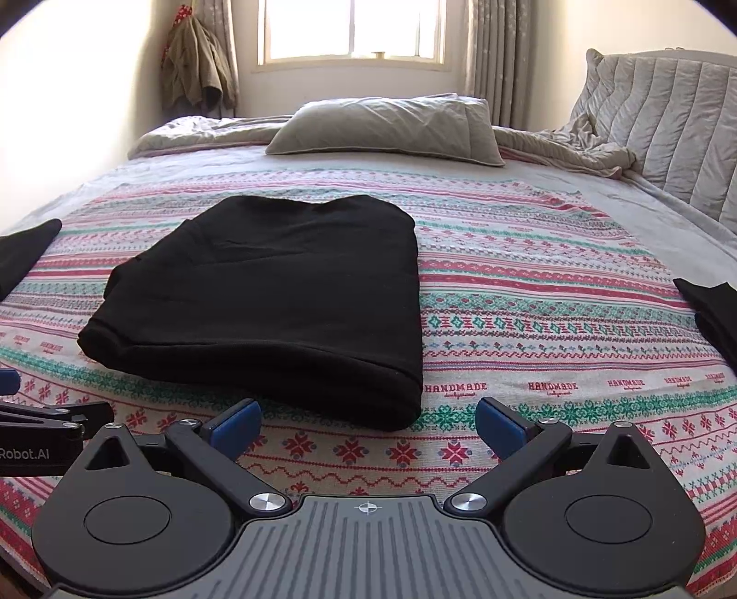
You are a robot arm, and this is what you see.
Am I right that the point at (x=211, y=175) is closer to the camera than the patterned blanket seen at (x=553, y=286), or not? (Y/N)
N
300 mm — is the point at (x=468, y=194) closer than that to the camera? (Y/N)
N
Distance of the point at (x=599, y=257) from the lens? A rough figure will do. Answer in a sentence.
Judging by eye, the point at (x=599, y=257) is 386 mm from the camera.
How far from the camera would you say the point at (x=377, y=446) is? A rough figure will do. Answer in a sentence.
Measured from the camera, the point at (x=377, y=446) is 169 mm away.
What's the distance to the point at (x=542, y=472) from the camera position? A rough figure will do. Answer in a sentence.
The point at (x=542, y=472) appears at a camera distance of 68 mm.
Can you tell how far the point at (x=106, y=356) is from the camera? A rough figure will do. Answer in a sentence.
Judging by eye, the point at (x=106, y=356) is 175 mm from the camera.
